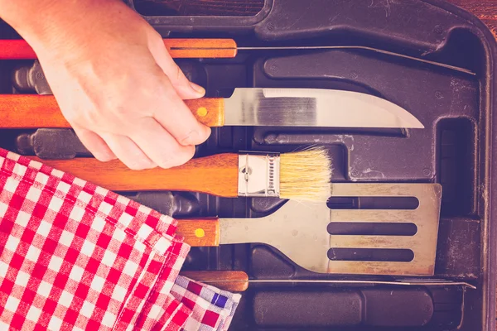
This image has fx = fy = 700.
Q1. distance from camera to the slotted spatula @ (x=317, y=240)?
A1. 685 mm

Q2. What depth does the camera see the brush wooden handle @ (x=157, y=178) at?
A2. 671 mm

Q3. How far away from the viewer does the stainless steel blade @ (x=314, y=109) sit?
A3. 674 mm

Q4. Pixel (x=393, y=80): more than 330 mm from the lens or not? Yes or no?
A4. Yes

